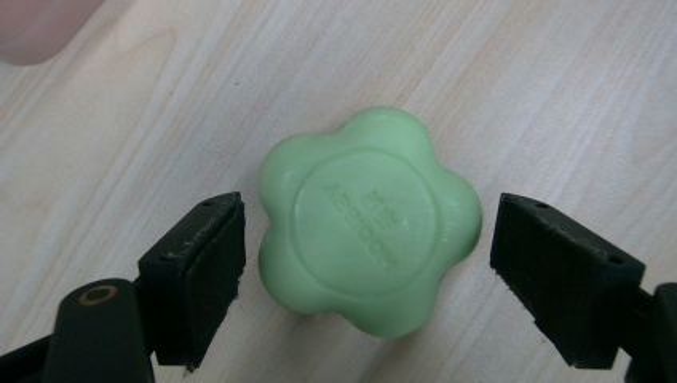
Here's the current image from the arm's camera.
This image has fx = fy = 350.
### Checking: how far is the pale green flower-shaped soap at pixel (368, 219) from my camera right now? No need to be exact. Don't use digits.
nine centimetres

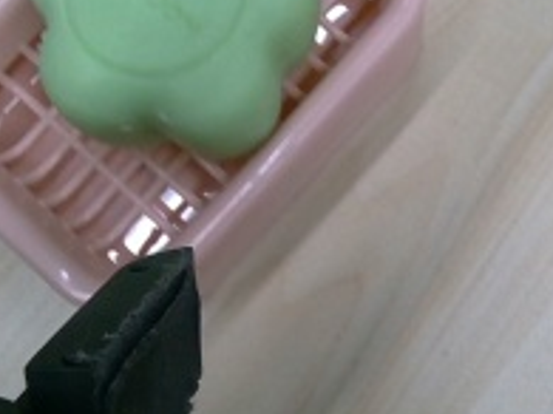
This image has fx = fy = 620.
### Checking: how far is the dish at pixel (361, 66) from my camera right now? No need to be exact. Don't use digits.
fifteen centimetres

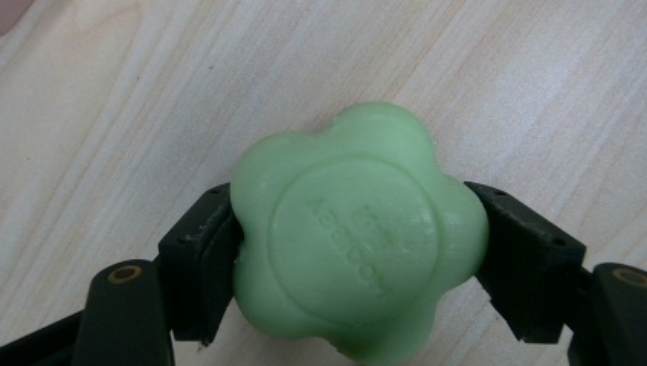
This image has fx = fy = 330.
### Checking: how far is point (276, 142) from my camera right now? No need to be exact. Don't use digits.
eight centimetres

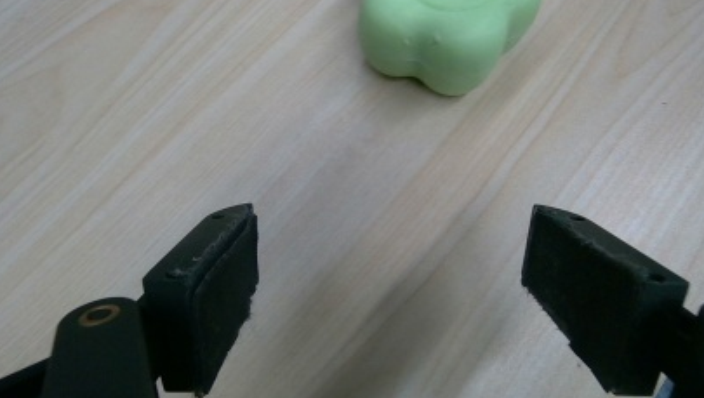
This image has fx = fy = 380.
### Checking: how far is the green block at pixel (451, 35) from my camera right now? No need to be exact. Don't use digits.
twelve centimetres

